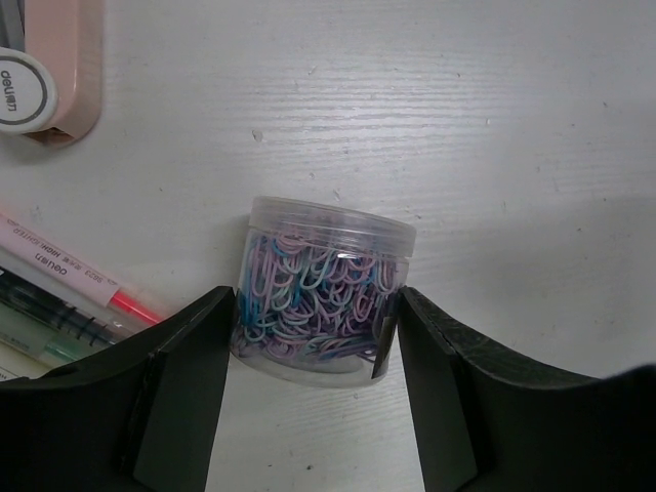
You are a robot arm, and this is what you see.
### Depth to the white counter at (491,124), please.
Maybe 7.3 in.

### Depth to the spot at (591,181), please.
Maybe 7.8 in.

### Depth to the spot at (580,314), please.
Maybe 8.0 in.

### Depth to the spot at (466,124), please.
Maybe 7.2 in.

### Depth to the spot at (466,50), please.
Maybe 7.1 in.

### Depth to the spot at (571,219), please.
Maybe 7.8 in.

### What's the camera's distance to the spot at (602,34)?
Looks like 7.7 in.

